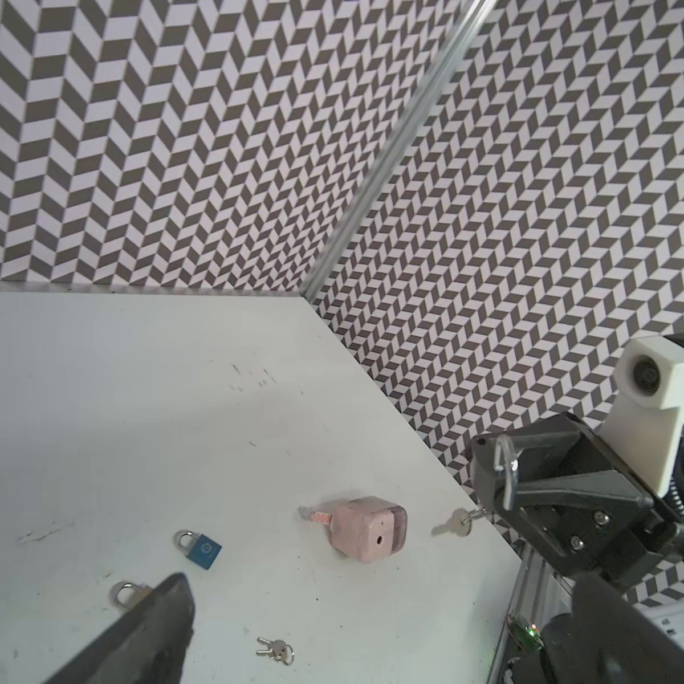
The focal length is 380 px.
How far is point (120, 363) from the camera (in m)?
0.469
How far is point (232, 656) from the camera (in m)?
0.343
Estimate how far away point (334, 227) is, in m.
0.855
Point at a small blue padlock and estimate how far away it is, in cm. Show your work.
Position in the image: (202, 552)
Opposite edges: (177, 535), (215, 558)
Size in pixels = √((215 − 177)² + (558 − 535)²) = 44 px
Real size ≈ 4.4 cm
Depth = focal length × real size ÷ size in pixels = 380 × 4.4 ÷ 44 = 38.0 cm
